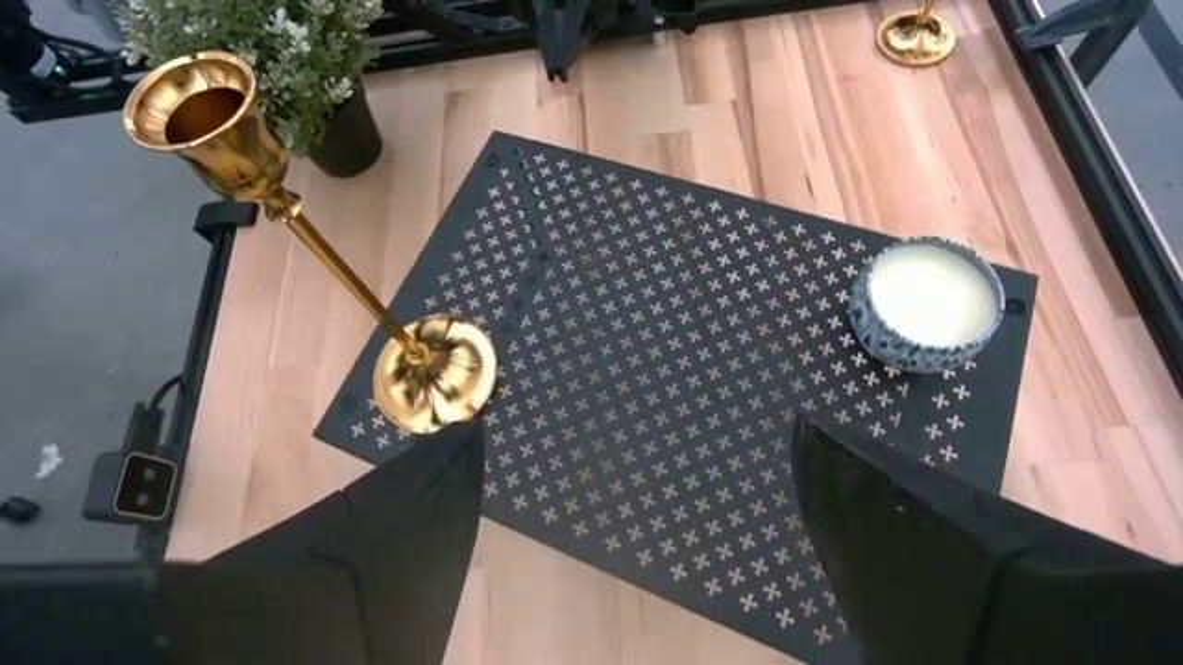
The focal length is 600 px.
1. Scanning the photo from the right edge inward, does the shiny gold candlestick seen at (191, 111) show up earlier than the candle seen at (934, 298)?
a. no b. yes
a. no
2. After an up-down flip of the picture, where would the shiny gold candlestick sit relative to the candle: left or right?
a. right b. left
b. left
3. Scanning upward from the bottom edge of the image, which of the candle or the shiny gold candlestick do you hit first?
a. the candle b. the shiny gold candlestick
a. the candle
4. Suppose the picture is shown in a mirror. Does the patterned bowl seen at (917, 344) then appear on the left?
a. yes b. no
a. yes
5. Taking image rows numbered from the top, is the row of the candle minus the row of the shiny gold candlestick positive or negative?
a. negative b. positive
b. positive
6. Would it be accurate to say the candle is farther from the camera than the shiny gold candlestick?
a. yes b. no
a. yes
